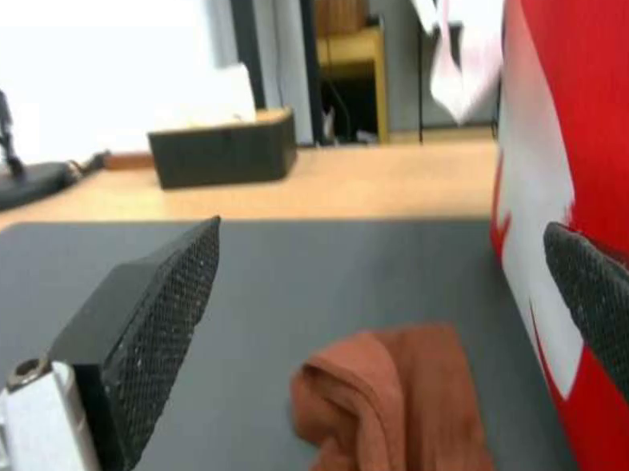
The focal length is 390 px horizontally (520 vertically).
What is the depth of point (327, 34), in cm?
214.5
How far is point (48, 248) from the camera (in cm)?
55.3
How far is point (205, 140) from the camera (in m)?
0.658
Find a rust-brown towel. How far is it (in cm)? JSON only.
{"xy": [385, 401], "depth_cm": 22.6}
